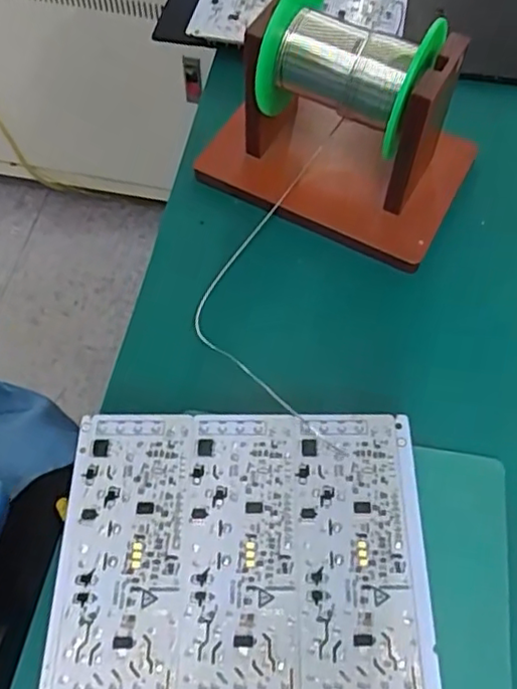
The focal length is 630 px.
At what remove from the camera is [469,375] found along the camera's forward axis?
52.6 cm

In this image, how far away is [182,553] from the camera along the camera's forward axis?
244 millimetres

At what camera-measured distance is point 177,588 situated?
23.9 centimetres

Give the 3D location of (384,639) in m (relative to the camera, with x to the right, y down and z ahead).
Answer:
(0.045, 0.104, 0.230)

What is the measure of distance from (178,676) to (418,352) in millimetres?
359

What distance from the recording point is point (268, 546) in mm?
244

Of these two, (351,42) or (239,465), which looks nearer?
(239,465)

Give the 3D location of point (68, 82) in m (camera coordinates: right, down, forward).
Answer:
(-0.297, -0.411, 0.965)

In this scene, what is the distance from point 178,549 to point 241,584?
0.088 ft

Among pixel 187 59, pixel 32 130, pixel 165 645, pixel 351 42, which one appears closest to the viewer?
pixel 165 645

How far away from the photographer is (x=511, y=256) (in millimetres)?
458

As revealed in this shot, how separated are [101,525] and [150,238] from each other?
1029 mm

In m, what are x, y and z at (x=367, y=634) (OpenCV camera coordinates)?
(0.039, 0.102, 0.231)

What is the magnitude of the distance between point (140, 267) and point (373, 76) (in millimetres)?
951

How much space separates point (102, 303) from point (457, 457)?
0.992 m

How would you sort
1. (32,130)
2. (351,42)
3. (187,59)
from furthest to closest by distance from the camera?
(32,130)
(187,59)
(351,42)

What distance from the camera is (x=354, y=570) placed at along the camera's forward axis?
24.1 cm

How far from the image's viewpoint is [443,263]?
47.5 centimetres

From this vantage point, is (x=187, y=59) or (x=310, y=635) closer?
(x=310, y=635)

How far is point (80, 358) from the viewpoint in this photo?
1166 mm

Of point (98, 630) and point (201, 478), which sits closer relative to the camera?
point (98, 630)

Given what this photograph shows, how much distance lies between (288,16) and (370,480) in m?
0.218

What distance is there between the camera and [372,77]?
28.9 cm
